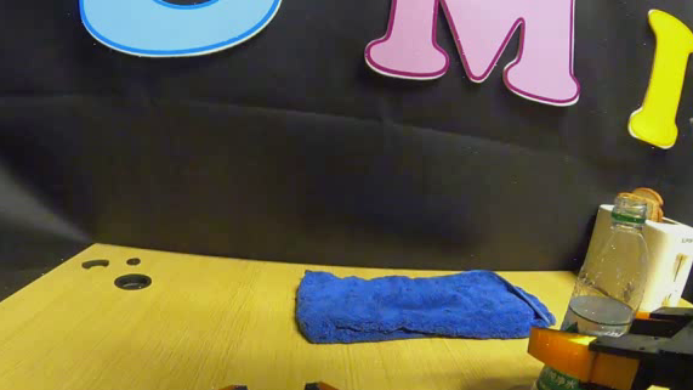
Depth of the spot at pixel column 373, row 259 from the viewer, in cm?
Along the camera's viewing axis, the spot at pixel column 373, row 259 is 61.4 centimeters out.

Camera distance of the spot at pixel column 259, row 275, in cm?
The range from the camera to the spot at pixel column 259, row 275 is 56.9 centimeters.

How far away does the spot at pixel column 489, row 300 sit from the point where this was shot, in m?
Along the camera's viewing axis, the spot at pixel column 489, row 300 is 0.481 meters out.

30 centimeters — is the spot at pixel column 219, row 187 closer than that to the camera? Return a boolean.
false

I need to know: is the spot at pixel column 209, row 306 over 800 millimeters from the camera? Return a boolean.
false

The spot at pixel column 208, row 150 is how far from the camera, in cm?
Relative to the camera, the spot at pixel column 208, row 150 sits at a depth of 50.7 centimeters.

